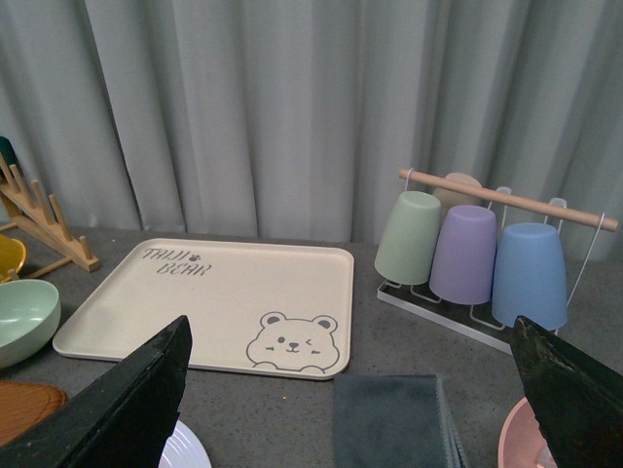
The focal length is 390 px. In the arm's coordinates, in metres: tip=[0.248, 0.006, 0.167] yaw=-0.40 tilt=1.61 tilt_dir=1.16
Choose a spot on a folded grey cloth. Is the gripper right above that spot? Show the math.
Folded grey cloth: pixel (389, 420)
Where the gripper would land: below the image
Error right in the image ≈ 0.062 m
Error up in the image ≈ 0.178 m
Image right, in the arm's axes = (cos(yaw), sin(yaw)) = (cos(-0.40), sin(-0.40)) = (0.921, -0.389)
Image up, in the arm's axes = (-sin(yaw), cos(yaw)) = (0.389, 0.921)
Move = error right × image right + error up × image up = 0.062 × (0.921, -0.389) + 0.178 × (0.389, 0.921) = (0.126, 0.140) m
Target = tip + move = (0.248, 0.006) + (0.126, 0.140) = (0.374, 0.146) m
Length of the move = √(0.126² + 0.140²) = 0.188 m
Lined up (within 0.02 m)? 0.188 ≥ 0.02, so no
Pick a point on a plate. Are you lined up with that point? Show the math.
Plate: pixel (180, 451)
Where the gripper would land: below the image
Error right in the image ≈ -0.131 m
Error up in the image ≈ 0.136 m
Image right, in the arm's axes = (cos(yaw), sin(yaw)) = (cos(-0.40), sin(-0.40)) = (0.921, -0.389)
Image up, in the arm's axes = (-sin(yaw), cos(yaw)) = (0.389, 0.921)
Move = error right × image right + error up × image up = -0.131 × (0.921, -0.389) + 0.136 × (0.389, 0.921) = (-0.068, 0.176) m
Target = tip + move = (0.248, 0.006) + (-0.068, 0.176) = (0.180, 0.182) m
Length of the move = √((-0.068)² + 0.176²) = 0.189 m
Lined up (within 0.02 m)? 0.189 ≥ 0.02, so no
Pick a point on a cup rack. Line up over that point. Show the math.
Cup rack: pixel (514, 200)
Where the gripper would land: below the image
Error right in the image ≈ 0.230 m
Error up in the image ≈ 0.348 m
Image right, in the arm's axes = (cos(yaw), sin(yaw)) = (cos(-0.40), sin(-0.40)) = (0.921, -0.389)
Image up, in the arm's axes = (-sin(yaw), cos(yaw)) = (0.389, 0.921)
Move = error right × image right + error up × image up = 0.230 × (0.921, -0.389) + 0.348 × (0.389, 0.921) = (0.347, 0.231) m
Target = tip + move = (0.248, 0.006) + (0.347, 0.231) = (0.595, 0.237) m
Length of the move = √(0.347² + 0.231²) = 0.417 m
Lined up before moving (within 0.02 m)? 0.417 ≥ 0.02, so no
